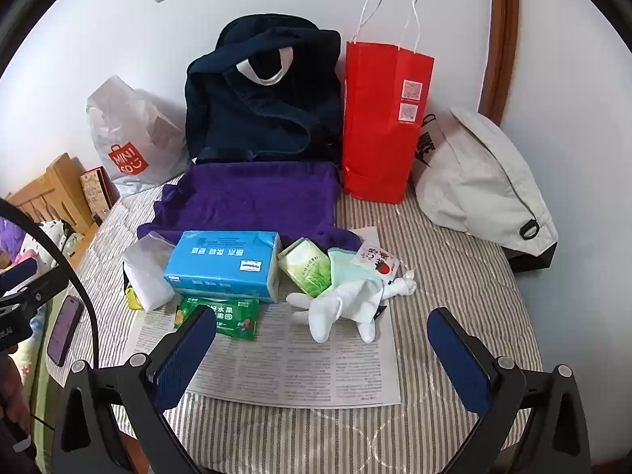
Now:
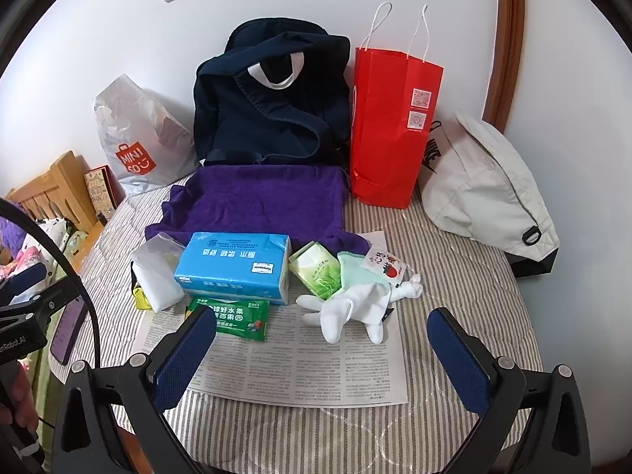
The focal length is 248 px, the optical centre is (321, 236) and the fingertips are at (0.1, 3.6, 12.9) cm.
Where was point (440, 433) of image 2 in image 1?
[435, 435]
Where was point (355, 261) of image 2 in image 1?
[345, 257]
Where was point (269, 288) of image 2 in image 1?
[257, 286]
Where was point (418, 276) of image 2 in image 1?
[412, 273]
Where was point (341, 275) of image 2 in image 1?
[331, 272]
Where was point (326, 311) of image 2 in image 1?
[315, 309]
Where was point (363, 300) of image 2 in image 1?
[354, 297]
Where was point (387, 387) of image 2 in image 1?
[379, 387]
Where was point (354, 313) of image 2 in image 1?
[344, 311]
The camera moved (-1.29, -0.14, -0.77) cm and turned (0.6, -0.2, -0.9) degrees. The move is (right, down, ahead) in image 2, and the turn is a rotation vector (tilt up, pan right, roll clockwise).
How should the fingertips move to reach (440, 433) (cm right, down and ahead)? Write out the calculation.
Match in image 1: (435, 435)
Lens distortion: too large to triangulate
Depth by eye ≈ 19.5 cm
Right of the camera ≈ 14.0 cm
Down from the camera ≈ 23.2 cm
Offset = (right, down, depth) − fingertips = (14.0, 23.2, 19.5) − (0.1, 3.6, 12.9) = (13.9, 19.6, 6.6) cm
Is that point where the fingertips would close? no
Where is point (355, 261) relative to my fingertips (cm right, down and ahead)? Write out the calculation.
Match in image 1: (345, 257)
Lens distortion: small
Corrected for the turn = (345, 257) rotated by (-0.6, 0.2, 0.9) degrees = (346, 260)
Disparity in x = 346 − 355 = -9 px, too small to triangulate
Depth by eye ≈ 34.3 cm
Right of the camera = (x − centre x) × depth / focal length = (355 − 321) × 34.3 / 248 = 4.7 cm
Down from the camera = (y − centre y) × depth / focal length = (261 − 236) × 34.3 / 248 = 3.5 cm
Offset = (right, down, depth) − fingertips = (4.7, 3.5, 34.3) − (0.1, 3.6, 12.9) = (4.6, -0.1, 21.4) cm
Is that point where the fingertips would close? no
